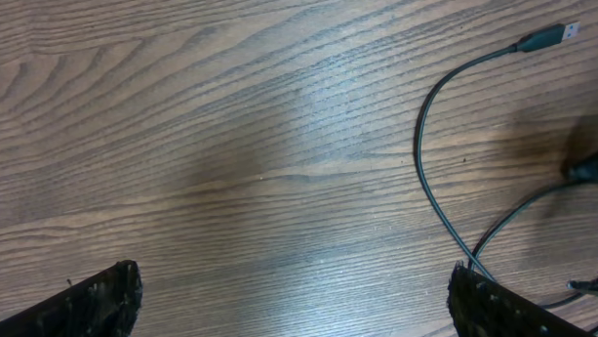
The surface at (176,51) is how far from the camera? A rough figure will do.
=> About 25 cm.
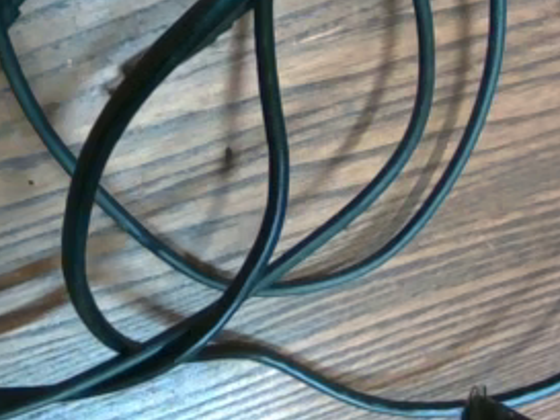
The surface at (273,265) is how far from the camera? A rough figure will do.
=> About 19 cm.
